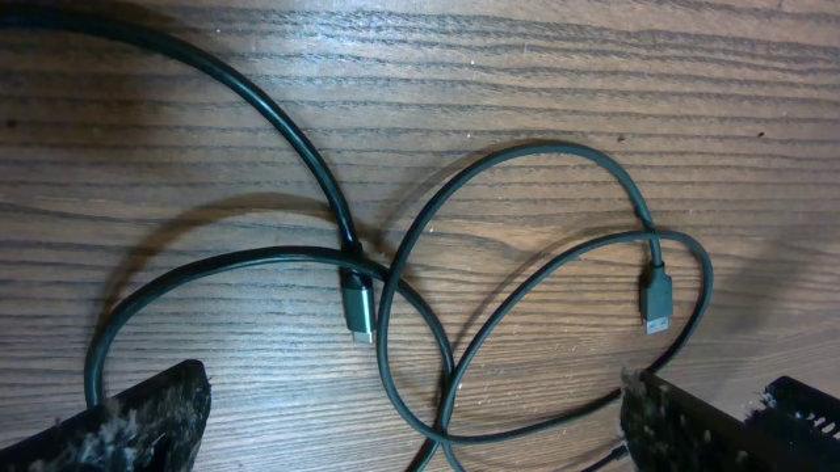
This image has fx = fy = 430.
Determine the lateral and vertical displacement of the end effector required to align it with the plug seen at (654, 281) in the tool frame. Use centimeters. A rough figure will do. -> right 11 centimeters, then down 4 centimeters
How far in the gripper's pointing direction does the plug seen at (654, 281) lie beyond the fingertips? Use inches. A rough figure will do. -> 4 inches
